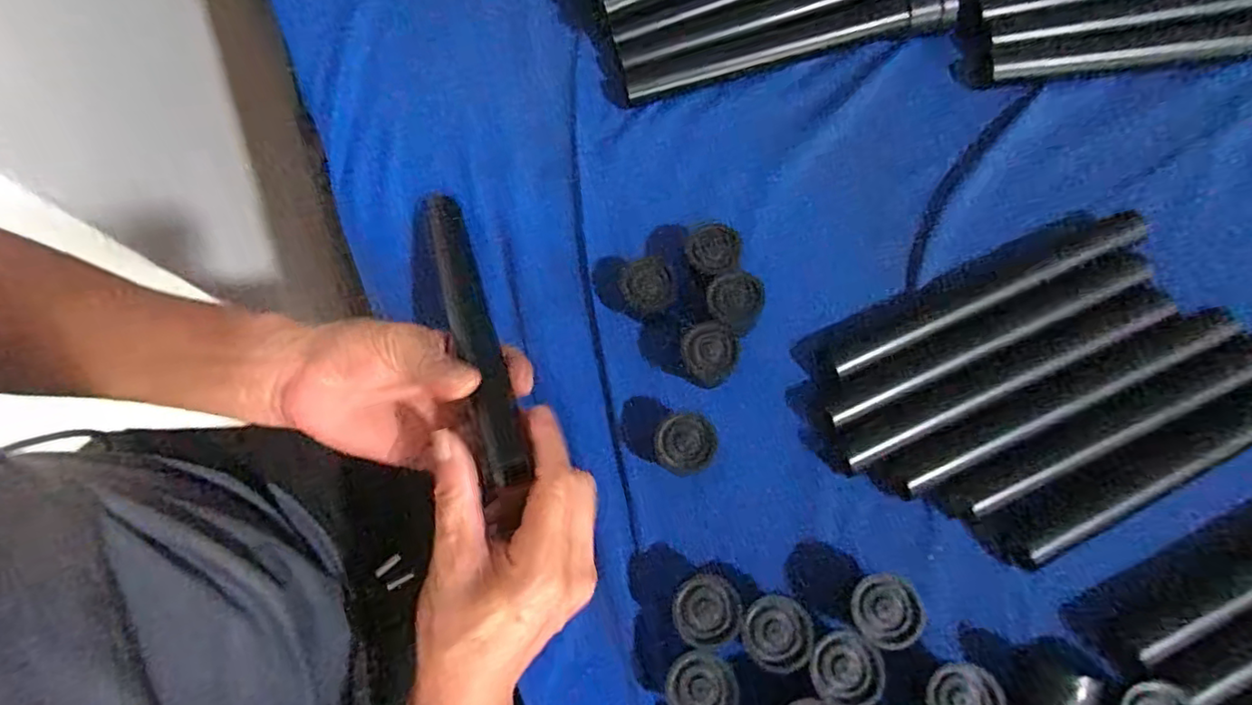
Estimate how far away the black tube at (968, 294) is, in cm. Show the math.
Opposite edges: (828, 360), (1138, 214)
Real size ≈ 21.4 cm
Size in pixels = √((1138 − 828)² + (360 − 214)²) = 343 px
Focal length ≈ 600 px
Depth = focal length × real size / size in pixels = 600 × 21.4 / 343 = 37.4 cm
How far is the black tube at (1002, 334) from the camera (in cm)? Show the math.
Opposite edges: (828, 410), (1140, 260)
Real size ≈ 21.1 cm
Size in pixels = √((1140 − 828)² + (410 − 260)²) = 346 px
Depth = focal length × real size / size in pixels = 600 × 21.1 / 346 = 36.6 cm
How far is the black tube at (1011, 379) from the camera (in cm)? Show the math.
Opposite edges: (845, 453), (1162, 294)
Real size ≈ 20.9 cm
Size in pixels = √((1162 − 845)² + (453 − 294)²) = 355 px
Depth = focal length × real size / size in pixels = 600 × 20.9 / 355 = 35.3 cm
